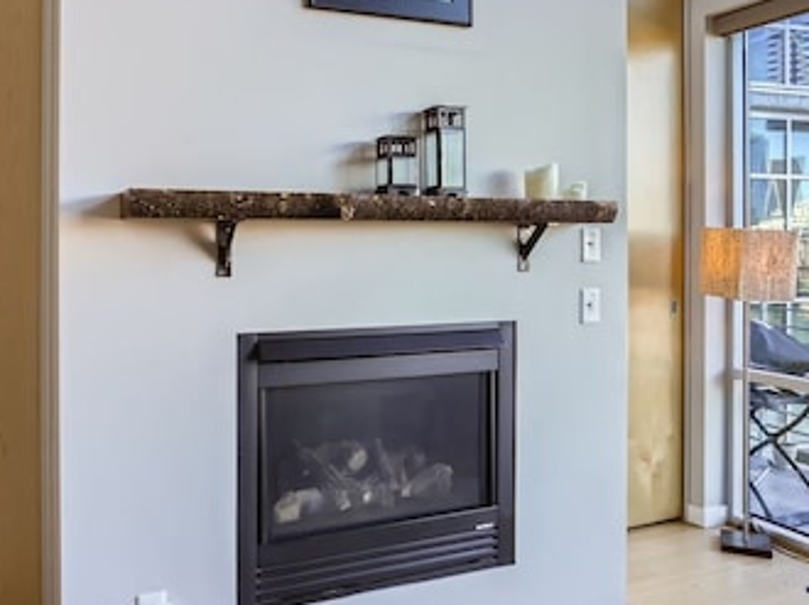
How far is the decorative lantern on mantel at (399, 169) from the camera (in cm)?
225.4
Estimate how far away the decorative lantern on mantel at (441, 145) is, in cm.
230.1
